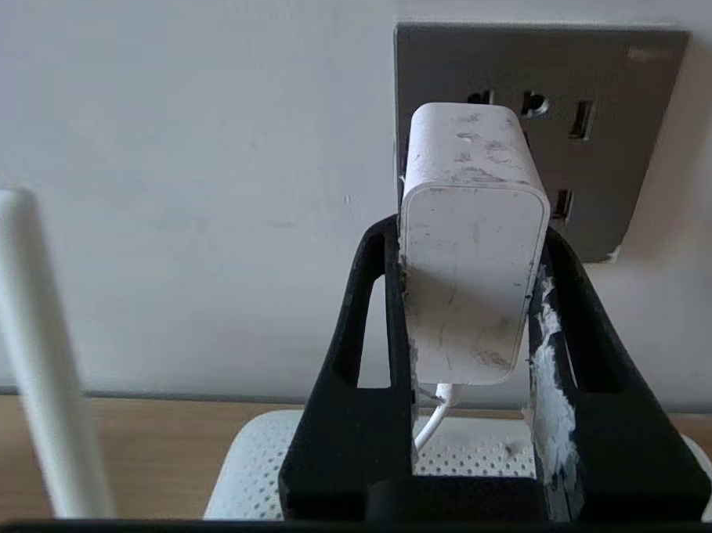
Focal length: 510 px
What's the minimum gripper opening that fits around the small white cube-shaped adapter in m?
around 0.031 m
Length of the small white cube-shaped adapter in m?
around 0.073 m
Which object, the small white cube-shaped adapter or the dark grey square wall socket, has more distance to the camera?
the dark grey square wall socket
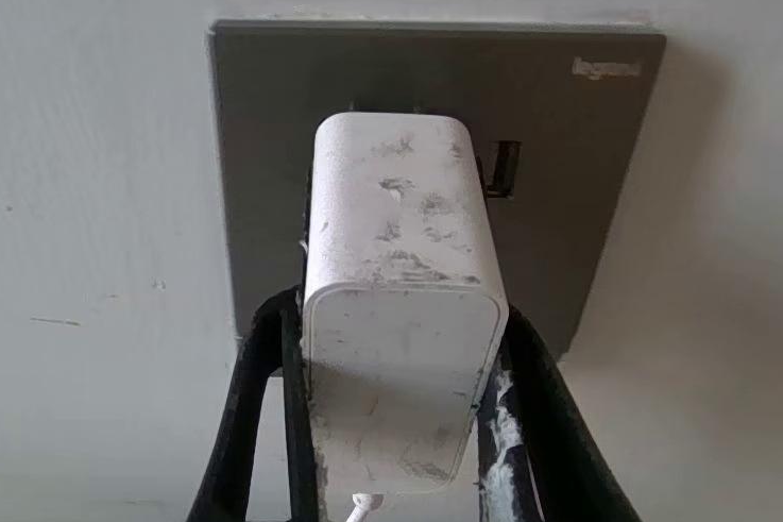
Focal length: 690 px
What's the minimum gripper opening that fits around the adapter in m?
around 0.031 m
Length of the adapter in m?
around 0.073 m
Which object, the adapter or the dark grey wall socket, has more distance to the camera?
the dark grey wall socket
